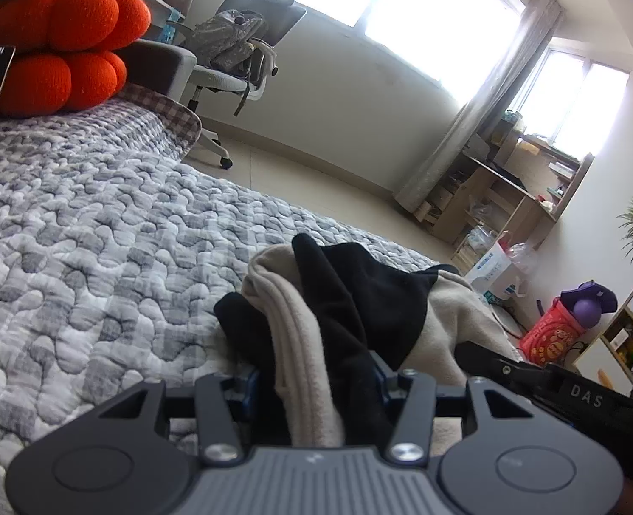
The 3D distance between the grey quilted bed at 83,249 and the spot at 313,117 comes to 2187 millimeters.
The grey quilted bed at 83,249 lies at roughly 153 millimeters from the camera.
Of the spot at 152,120 and the spot at 124,312, the lower depth value goes to the spot at 124,312.
